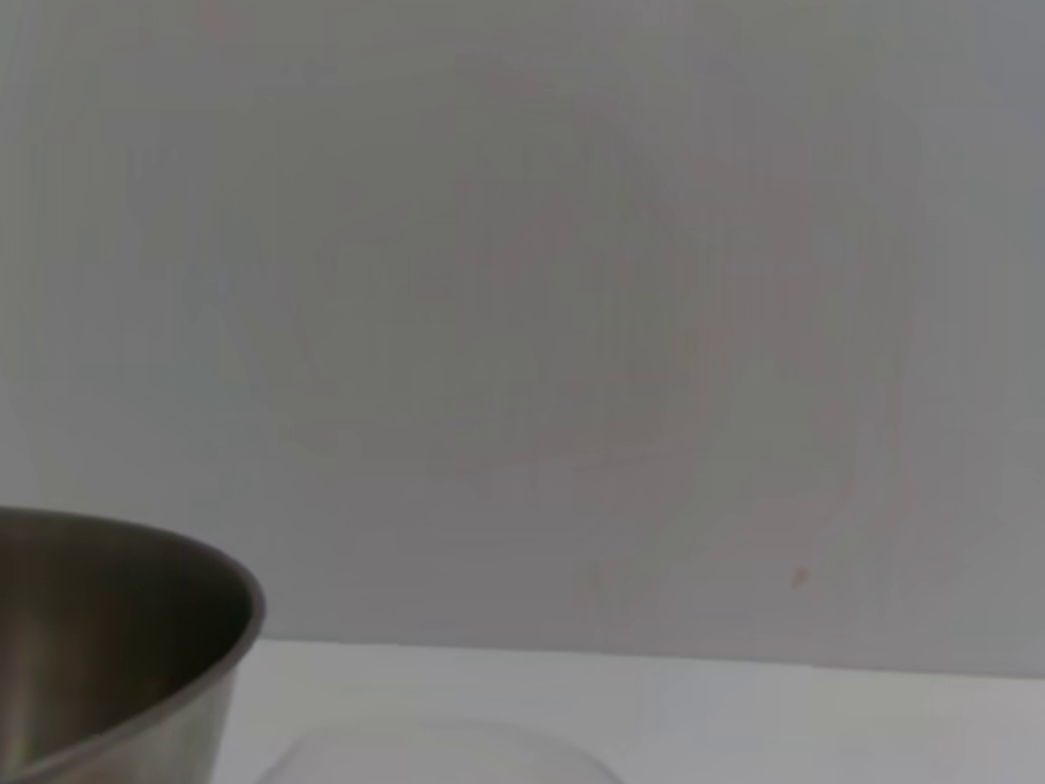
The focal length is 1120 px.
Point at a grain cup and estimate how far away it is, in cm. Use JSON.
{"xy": [443, 762], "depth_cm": 38.5}
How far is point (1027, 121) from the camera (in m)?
0.437
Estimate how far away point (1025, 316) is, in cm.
45.3
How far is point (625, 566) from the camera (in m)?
0.480
